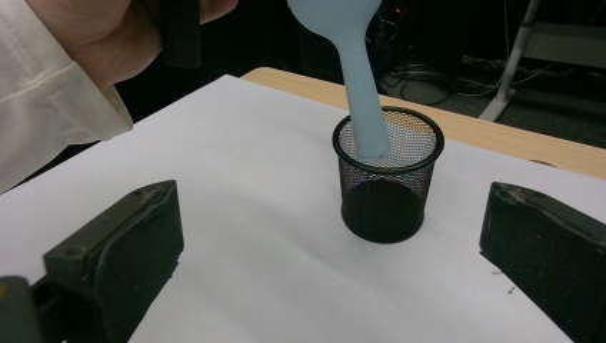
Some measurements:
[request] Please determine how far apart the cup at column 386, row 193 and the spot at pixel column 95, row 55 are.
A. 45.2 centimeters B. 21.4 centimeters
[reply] B. 21.4 centimeters
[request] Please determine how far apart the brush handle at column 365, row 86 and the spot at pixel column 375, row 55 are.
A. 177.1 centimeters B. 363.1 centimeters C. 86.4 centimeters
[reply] A. 177.1 centimeters
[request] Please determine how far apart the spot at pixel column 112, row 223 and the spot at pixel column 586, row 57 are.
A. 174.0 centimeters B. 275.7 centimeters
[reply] A. 174.0 centimeters
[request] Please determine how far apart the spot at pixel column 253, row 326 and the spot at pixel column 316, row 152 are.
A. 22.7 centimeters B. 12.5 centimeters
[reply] A. 22.7 centimeters
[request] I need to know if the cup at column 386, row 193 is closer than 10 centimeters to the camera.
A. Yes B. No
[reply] B. No
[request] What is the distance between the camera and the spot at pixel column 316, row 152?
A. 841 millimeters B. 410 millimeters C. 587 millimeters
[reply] B. 410 millimeters
